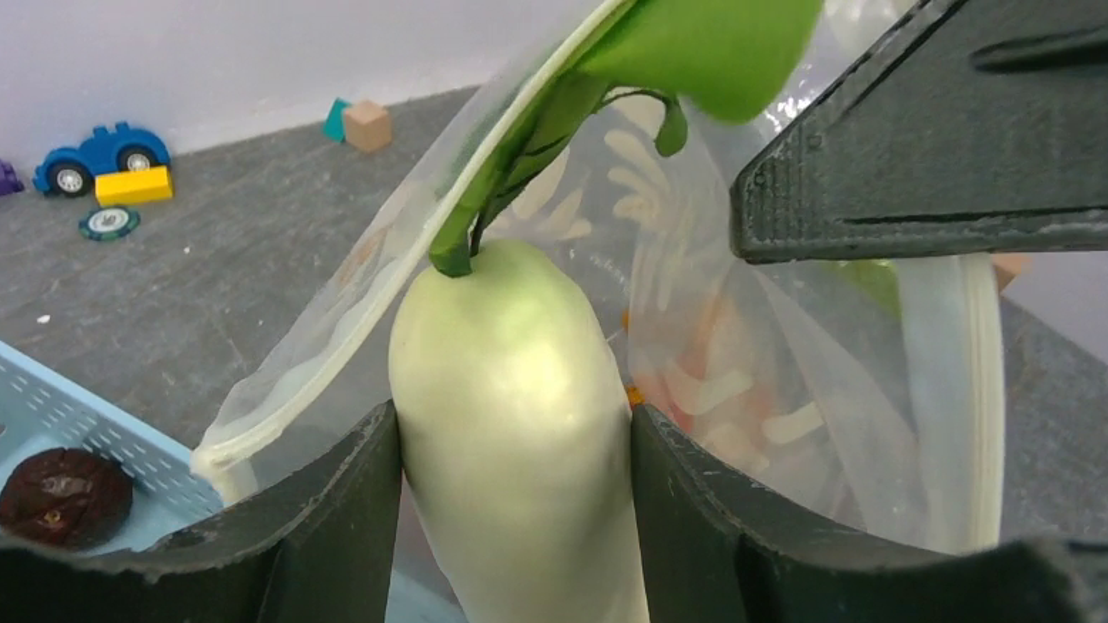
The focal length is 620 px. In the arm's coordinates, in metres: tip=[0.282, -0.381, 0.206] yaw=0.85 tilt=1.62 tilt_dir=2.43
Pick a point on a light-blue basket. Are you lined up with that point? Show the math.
Light-blue basket: at (2, 409)
Spot straight below the gripper: (521, 420)
Error right in the image ≈ -0.256 m
Error up in the image ≈ 0.101 m
Image right, in the arm's axes = (cos(yaw), sin(yaw)) = (cos(0.85), sin(0.85)) = (0.660, 0.751)
Image up, in the arm's axes = (-sin(yaw), cos(yaw)) = (-0.751, 0.660)
Move = error right × image right + error up × image up = -0.256 × (0.660, 0.751) + 0.101 × (-0.751, 0.660) = (-0.245, -0.126) m
Target = tip + move = (0.282, -0.381) + (-0.245, -0.126) = (0.037, -0.507) m
Distance to move = √((-0.245)² + (-0.126)²) = 0.276 m
Lined up (within 0.02 m)? 0.276 ≥ 0.02, so no
